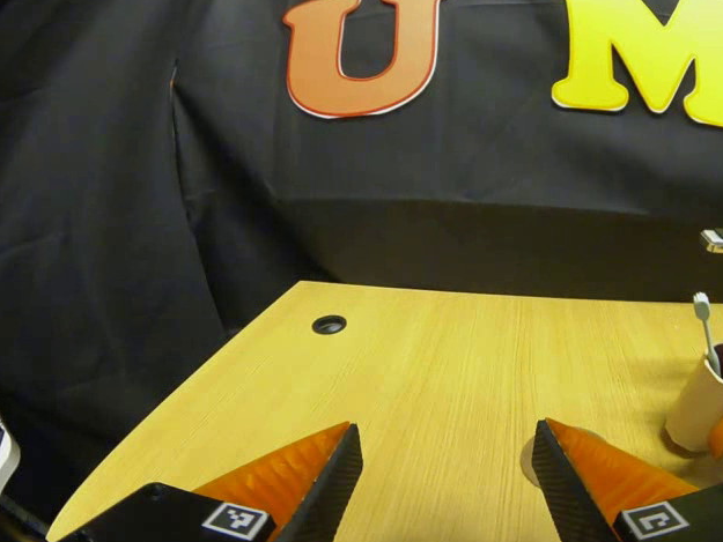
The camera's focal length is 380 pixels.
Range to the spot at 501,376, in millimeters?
The range from the camera to the spot at 501,376 is 364 millimeters.
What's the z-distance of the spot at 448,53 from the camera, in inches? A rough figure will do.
In camera coordinates, the spot at 448,53 has a depth of 18 inches.
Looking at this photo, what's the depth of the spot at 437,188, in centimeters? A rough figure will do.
The spot at 437,188 lies at roughly 52 centimeters from the camera.
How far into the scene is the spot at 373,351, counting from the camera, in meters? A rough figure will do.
The spot at 373,351 appears at a camera distance of 0.44 meters.
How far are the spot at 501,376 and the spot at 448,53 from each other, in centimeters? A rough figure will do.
In the real scene, the spot at 501,376 and the spot at 448,53 are separated by 52 centimeters, point to point.
